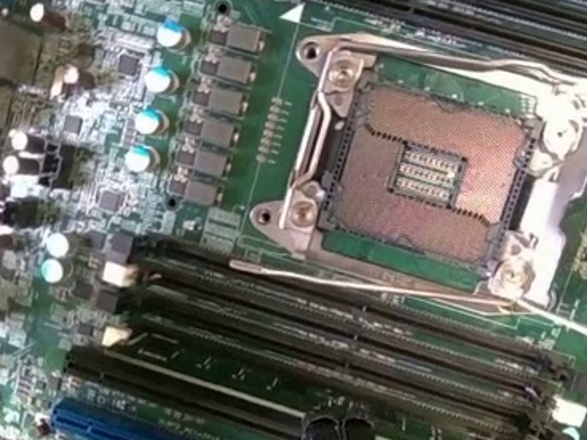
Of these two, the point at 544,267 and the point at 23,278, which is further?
the point at 23,278

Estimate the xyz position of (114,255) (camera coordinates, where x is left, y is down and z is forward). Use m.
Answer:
(0.061, 0.012, 0.213)

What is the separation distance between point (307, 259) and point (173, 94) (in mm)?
70

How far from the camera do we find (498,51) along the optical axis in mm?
198

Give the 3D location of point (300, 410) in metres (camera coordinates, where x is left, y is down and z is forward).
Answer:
(-0.002, 0.057, 0.184)

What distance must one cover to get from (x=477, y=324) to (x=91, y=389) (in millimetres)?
137

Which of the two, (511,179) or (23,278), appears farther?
(23,278)

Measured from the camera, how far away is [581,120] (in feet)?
0.63

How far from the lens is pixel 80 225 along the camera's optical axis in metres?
0.22

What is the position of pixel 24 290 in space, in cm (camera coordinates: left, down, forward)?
(9.6, 2.5, 22.3)

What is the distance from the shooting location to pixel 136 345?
0.20 metres

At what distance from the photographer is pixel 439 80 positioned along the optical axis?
0.20 m

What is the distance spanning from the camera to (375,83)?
199 mm

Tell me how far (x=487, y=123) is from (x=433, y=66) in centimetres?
2.5

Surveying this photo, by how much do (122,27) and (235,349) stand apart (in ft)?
0.38

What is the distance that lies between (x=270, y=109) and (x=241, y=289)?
61mm

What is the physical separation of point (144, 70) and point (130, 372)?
0.10 meters

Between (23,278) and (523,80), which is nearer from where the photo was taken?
(523,80)

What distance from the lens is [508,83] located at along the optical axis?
199 millimetres

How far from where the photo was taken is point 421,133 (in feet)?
0.66

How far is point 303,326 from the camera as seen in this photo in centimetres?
20.6
